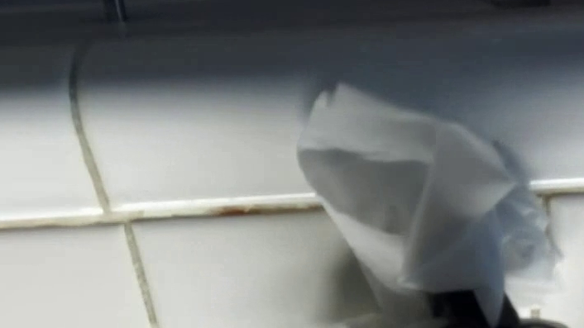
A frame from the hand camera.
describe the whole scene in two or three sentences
The view is a close-up of white glossy tiles with stained grout between them, and the top of the frame is in shadow. A crumpled white sheet, likely tissue or a wipe, is on the right side with a dark object at its base. The image is somewhat blurry.

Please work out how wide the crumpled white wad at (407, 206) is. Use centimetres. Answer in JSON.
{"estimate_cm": 5}

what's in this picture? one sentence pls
A crumpled white piece of thin paper or tissue is in front of white tiles with dirty grout lines, with something dark just below it.

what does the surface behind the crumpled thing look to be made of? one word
Tile

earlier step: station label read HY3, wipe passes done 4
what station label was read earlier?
HY3

